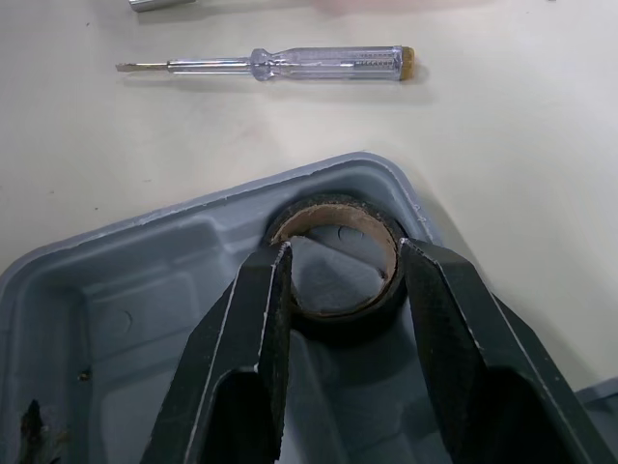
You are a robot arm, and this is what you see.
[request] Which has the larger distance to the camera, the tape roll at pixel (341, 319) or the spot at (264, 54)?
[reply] The spot at (264, 54)
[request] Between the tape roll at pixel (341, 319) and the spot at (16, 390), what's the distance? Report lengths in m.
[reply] 0.080m
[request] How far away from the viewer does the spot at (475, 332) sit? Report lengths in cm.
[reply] 6.0cm
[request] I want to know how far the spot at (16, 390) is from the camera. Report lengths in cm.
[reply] 8.9cm
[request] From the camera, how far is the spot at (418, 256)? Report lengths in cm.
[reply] 8.6cm
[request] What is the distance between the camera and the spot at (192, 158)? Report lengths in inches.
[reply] 5.4in
